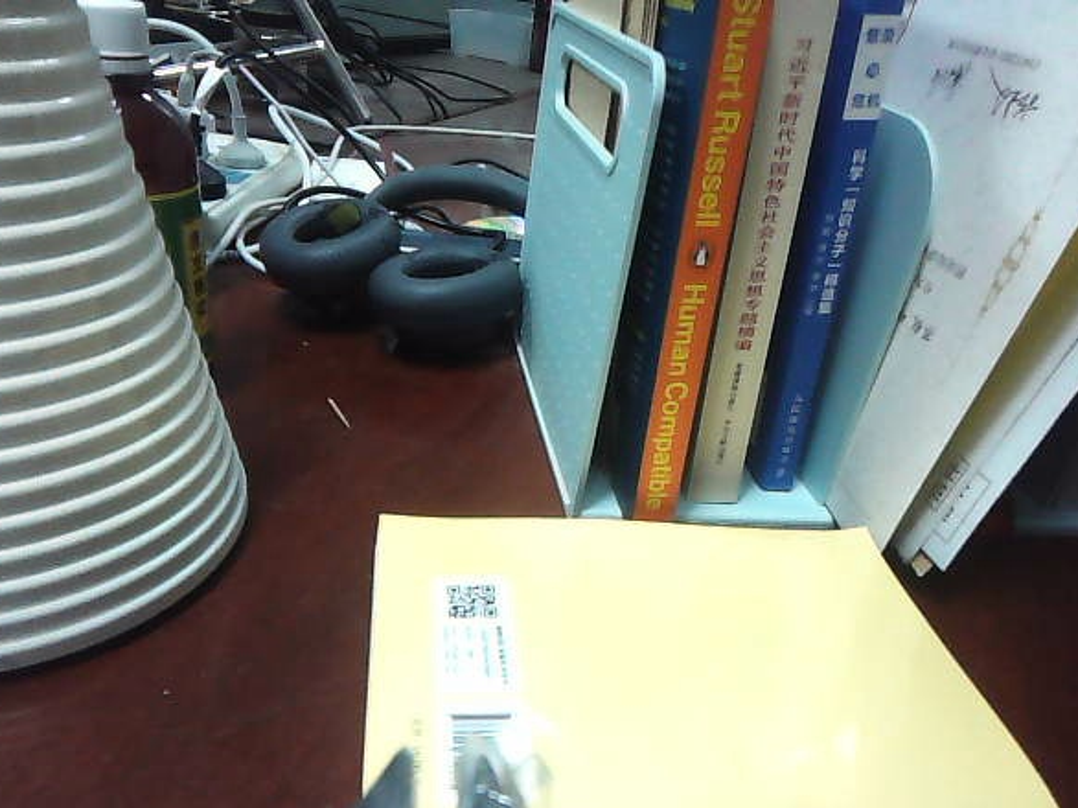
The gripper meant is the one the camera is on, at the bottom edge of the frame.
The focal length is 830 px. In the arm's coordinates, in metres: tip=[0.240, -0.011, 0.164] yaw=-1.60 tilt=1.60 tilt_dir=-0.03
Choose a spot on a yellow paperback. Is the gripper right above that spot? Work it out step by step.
Yellow paperback: at (707, 692)
Going straight down, the gripper lands: below the image
Gap right in the image ~ 0.070 m
Gap up in the image ~ 0.126 m
Image right, in the arm's axes = (cos(yaw), sin(yaw)) = (cos(-1.60), sin(-1.60)) = (-0.029, -1.000)
Image up, in the arm's axes = (-sin(yaw), cos(yaw)) = (1.000, -0.029)
Move = gap right * image right + gap up * image up = 0.070 * (-0.029, -1.000) + 0.126 * (1.000, -0.029) = (0.124, -0.074) m
Target = tip + move = (0.240, -0.011) + (0.124, -0.074) = (0.364, -0.085) m
Distance to move = sqrt(0.124**2 + (-0.074)**2) = 0.144 m
Lined up (within 0.02 m)? 0.144 >= 0.02, so no
